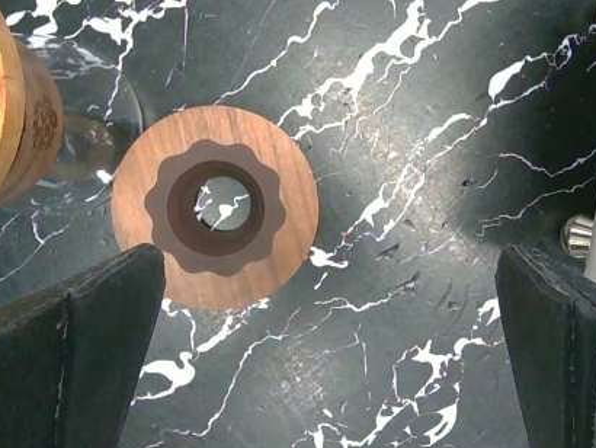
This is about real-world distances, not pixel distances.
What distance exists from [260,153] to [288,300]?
8.5 cm

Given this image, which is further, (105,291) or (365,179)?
(365,179)

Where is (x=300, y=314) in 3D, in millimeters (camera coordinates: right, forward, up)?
(2, 317, -49)

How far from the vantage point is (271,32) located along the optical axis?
11.85 inches

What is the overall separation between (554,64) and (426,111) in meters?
0.08

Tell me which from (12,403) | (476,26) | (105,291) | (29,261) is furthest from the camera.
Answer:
(29,261)

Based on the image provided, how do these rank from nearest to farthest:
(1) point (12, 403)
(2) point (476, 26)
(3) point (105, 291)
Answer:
(1) point (12, 403)
(3) point (105, 291)
(2) point (476, 26)

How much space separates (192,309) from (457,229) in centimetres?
15.0

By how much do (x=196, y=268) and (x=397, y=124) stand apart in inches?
5.05

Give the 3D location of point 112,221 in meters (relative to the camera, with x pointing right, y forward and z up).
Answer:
(-0.089, 0.287, 0.001)

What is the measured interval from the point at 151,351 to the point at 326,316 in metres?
0.10

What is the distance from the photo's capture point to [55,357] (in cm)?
9.9

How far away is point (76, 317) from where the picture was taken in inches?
4.15

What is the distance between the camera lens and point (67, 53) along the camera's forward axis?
305mm

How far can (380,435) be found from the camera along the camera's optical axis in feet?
1.06

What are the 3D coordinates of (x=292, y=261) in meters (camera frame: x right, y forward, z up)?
(-0.002, 0.287, -0.018)

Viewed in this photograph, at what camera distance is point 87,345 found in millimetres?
111

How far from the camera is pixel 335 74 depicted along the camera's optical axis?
0.30m

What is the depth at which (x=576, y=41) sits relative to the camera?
0.30 metres

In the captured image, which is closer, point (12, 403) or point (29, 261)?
point (12, 403)

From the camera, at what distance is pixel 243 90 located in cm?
30.5

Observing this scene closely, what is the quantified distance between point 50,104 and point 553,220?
0.25 metres
